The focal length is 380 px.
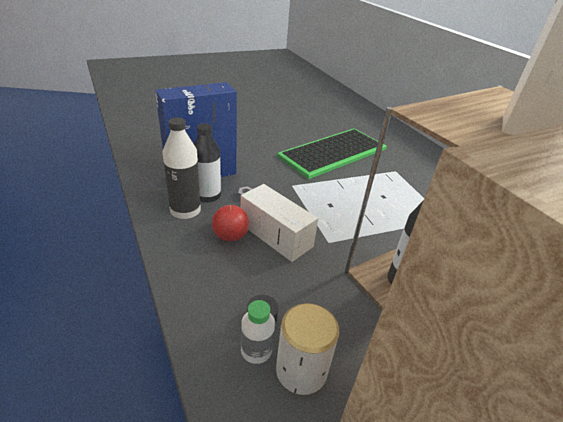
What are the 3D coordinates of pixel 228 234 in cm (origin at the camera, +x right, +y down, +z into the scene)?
(-10.0, 4.4, 72.0)

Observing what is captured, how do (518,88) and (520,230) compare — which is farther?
(518,88)

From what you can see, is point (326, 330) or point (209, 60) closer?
point (326, 330)

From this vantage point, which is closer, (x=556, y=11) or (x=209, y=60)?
(x=556, y=11)

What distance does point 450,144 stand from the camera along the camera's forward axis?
451 millimetres

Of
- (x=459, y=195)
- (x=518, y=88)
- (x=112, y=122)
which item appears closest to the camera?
(x=459, y=195)

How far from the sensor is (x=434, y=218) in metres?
0.269

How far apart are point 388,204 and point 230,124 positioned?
410mm

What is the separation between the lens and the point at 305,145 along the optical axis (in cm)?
106.1

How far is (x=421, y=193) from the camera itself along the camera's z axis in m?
0.944

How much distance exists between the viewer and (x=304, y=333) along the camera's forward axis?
1.559ft

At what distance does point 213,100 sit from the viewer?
80.6cm

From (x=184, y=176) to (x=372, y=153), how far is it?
56.7 cm

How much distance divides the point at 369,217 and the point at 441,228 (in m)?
0.591

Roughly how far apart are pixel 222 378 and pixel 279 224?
11.06 inches

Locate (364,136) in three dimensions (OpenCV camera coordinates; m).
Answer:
(0.245, -0.220, 1.131)

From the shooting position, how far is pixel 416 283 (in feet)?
0.988

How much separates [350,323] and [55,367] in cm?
133.7

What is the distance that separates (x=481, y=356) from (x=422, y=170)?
83.9cm

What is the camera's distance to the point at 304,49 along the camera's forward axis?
1.734 m

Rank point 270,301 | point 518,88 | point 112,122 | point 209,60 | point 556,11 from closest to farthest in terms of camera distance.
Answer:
point 556,11 → point 518,88 → point 270,301 → point 112,122 → point 209,60

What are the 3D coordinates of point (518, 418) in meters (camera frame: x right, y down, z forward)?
(0.151, 0.132, 0.243)

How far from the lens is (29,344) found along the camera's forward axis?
4.973ft
